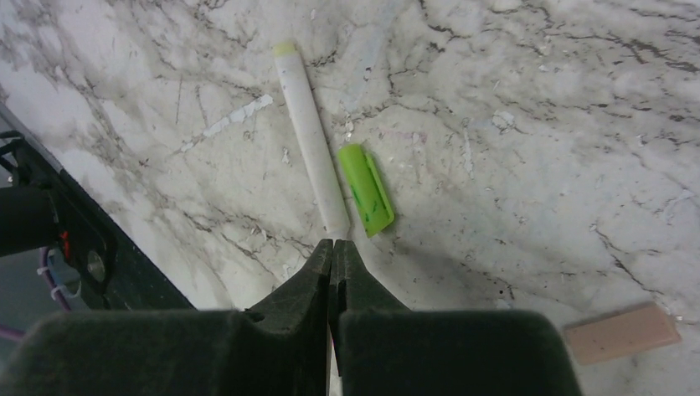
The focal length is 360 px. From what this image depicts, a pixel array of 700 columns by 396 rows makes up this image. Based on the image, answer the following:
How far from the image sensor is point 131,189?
28.8 cm

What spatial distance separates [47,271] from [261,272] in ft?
1.148

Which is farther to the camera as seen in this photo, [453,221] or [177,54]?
[177,54]

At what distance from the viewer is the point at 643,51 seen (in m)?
0.109

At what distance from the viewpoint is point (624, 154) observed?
0.116m

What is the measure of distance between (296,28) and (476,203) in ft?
0.384

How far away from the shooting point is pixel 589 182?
122 mm

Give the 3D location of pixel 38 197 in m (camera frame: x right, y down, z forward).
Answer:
(-0.294, -0.001, 0.341)

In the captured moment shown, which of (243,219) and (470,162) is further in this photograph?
(243,219)

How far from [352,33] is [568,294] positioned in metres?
0.137

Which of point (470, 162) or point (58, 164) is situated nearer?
point (470, 162)

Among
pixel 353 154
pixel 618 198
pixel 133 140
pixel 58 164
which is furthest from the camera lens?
pixel 58 164

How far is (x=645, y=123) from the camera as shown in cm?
11.1

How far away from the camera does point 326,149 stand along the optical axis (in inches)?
6.85

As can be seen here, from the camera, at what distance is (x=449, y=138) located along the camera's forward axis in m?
0.145

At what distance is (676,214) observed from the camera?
0.366 feet

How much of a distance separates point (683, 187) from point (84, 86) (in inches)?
15.02

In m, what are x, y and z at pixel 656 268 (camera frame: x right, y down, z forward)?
(0.100, 0.023, 0.116)

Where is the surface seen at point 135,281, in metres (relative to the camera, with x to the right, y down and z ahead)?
(-0.187, 0.073, 0.314)

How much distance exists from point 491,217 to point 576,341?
0.172ft

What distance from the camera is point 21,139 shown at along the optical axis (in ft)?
1.268

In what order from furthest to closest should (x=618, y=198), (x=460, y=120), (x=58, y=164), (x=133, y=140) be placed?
1. (x=58, y=164)
2. (x=133, y=140)
3. (x=460, y=120)
4. (x=618, y=198)
